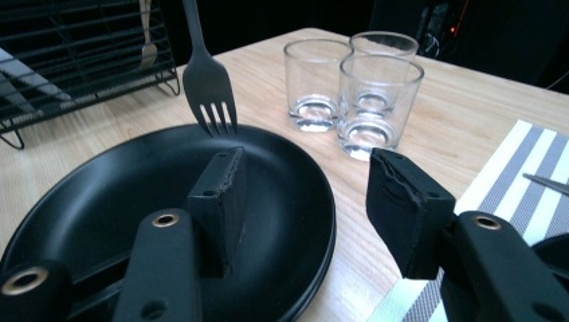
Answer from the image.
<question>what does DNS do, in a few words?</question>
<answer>translates domain names to IP addresses</answer>
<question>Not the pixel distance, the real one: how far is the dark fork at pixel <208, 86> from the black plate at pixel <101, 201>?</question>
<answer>They're about 0.147 meters apart.</answer>
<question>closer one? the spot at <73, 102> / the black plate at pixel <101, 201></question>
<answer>Should be the black plate at pixel <101, 201>.</answer>
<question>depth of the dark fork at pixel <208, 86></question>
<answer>Estimated at 0.150 meters.</answer>
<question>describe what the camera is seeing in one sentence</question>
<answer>A gripper is over a light wooden table with black plates, a dark fork, clear drinking glasses, a black wire rack and a striped placemat.</answer>
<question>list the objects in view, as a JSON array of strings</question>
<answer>["black plates", "dark fork", "clear drinking glasses", "black wire rack", "striped placemat", "wooden table", "gripper fingers"]</answer>
